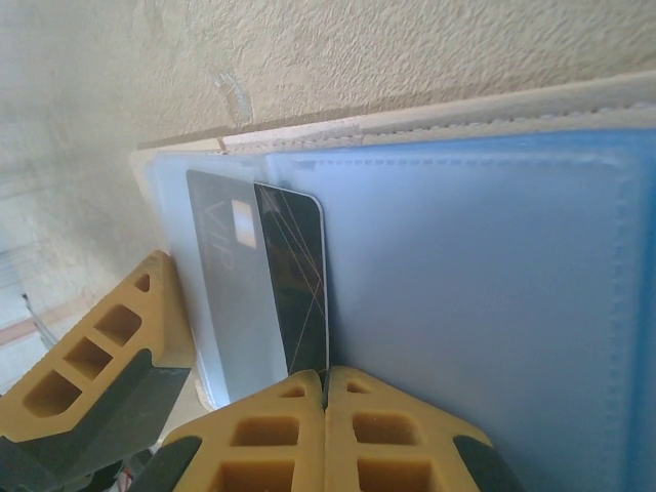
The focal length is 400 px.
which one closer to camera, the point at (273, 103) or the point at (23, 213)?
the point at (273, 103)
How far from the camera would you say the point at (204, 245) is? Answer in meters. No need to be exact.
approximately 0.12 metres
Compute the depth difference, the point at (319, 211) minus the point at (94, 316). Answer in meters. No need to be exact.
approximately -0.03 metres
